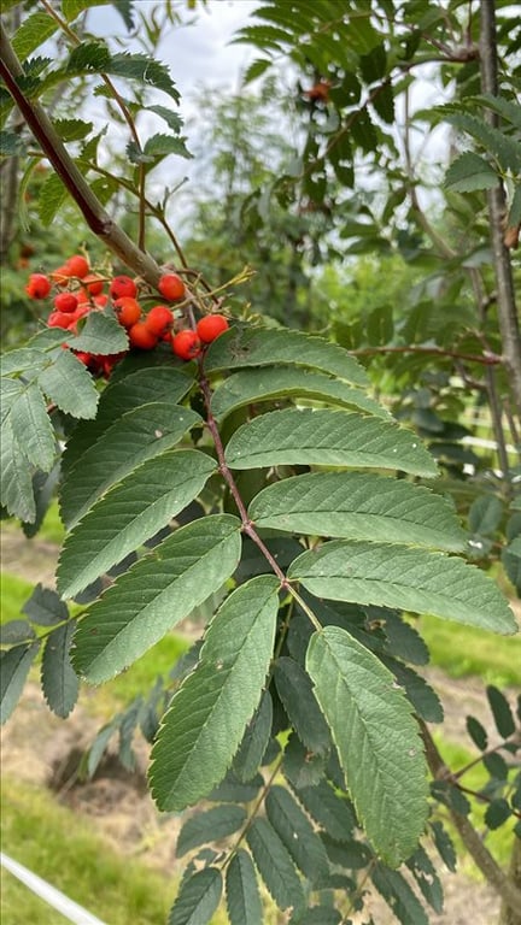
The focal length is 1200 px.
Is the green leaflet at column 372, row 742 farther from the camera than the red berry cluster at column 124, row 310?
no
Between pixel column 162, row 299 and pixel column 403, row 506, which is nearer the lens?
pixel column 403, row 506
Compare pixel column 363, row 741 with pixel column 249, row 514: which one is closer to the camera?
pixel column 363, row 741
